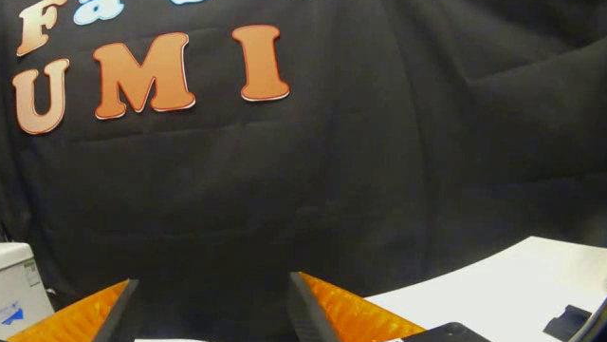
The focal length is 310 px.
[request] what depth is pixel [413, 237] at
Roughly is fine. Use a full sentence.
[reply] The range from the camera to pixel [413, 237] is 118 centimetres.
[request] Report the point-to-point distance between pixel [409, 208] and pixel [128, 271]. Roughly is fine. Use a full sentence.
[reply] As the crow flies, pixel [409, 208] to pixel [128, 271] is 114 centimetres.
[request] Need depth of pixel [375, 151] from the camera. Roughly is fine. Use a full sentence.
[reply] Judging by eye, pixel [375, 151] is 116 centimetres from the camera.
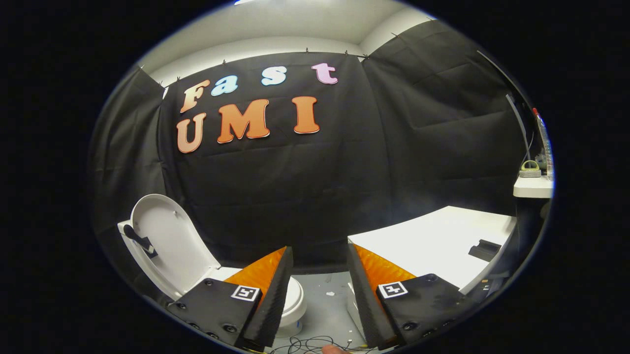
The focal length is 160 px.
[request] what depth is pixel [398, 154] at
Roughly is fine. Use a full sentence.
[reply] The range from the camera to pixel [398, 154] is 105 centimetres.
[request] Report the point-to-point distance between pixel [282, 144] and pixel [347, 228]. Roughly is fine. Use a full sentence.
[reply] As the crow flies, pixel [282, 144] to pixel [347, 228] is 83 centimetres.
[request] Need depth of pixel [282, 144] from the camera. Roughly is fine. Use a full sentence.
[reply] Judging by eye, pixel [282, 144] is 106 centimetres from the camera.
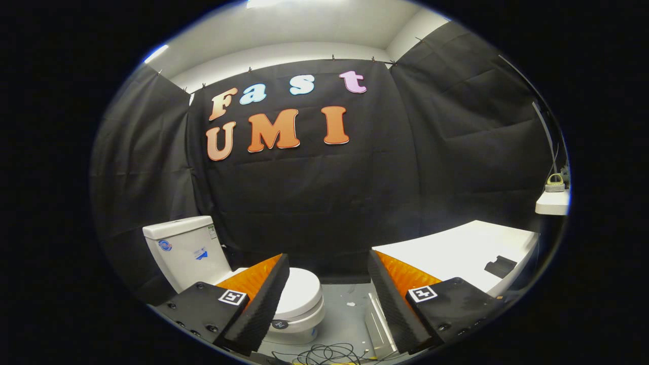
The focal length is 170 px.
[request] what depth is pixel [403, 107] at
Roughly is fine. Use a full sentence.
[reply] The range from the camera to pixel [403, 107] is 107 centimetres.
[request] Report the point-to-point distance between pixel [347, 210] and pixel [403, 107]. Roughly is fine. Use a full sentence.
[reply] As the crow flies, pixel [347, 210] to pixel [403, 107] is 102 centimetres.
[request] Need depth of pixel [254, 131] from the camera. Roughly is fine. Use a full sentence.
[reply] Judging by eye, pixel [254, 131] is 114 centimetres from the camera.
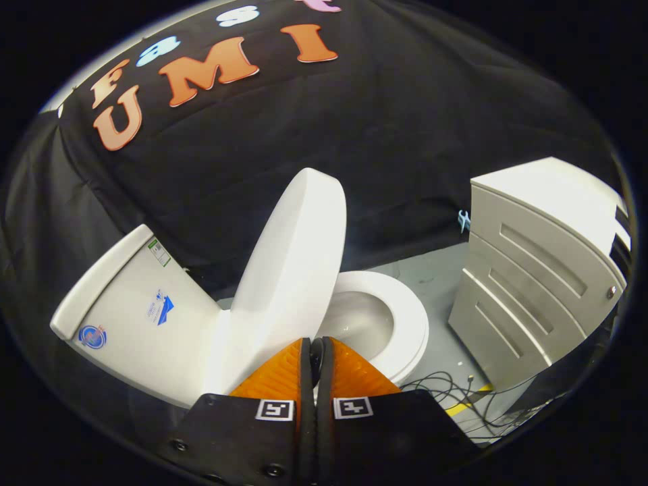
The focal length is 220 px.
[request] what depth is the tank @ [136, 317] at
Roughly is fine. Use a full sentence.
[reply] The range from the camera to the tank @ [136, 317] is 27 centimetres.
[request] Report the point-to-point distance between pixel [175, 343] and the tank @ [136, 317]. Roughly is fine. Use a full sentence.
[reply] As the crow flies, pixel [175, 343] to the tank @ [136, 317] is 11 centimetres.
[request] Need depth of pixel [227, 297] from the camera. Roughly is fine. Use a full sentence.
[reply] Judging by eye, pixel [227, 297] is 122 centimetres from the camera.
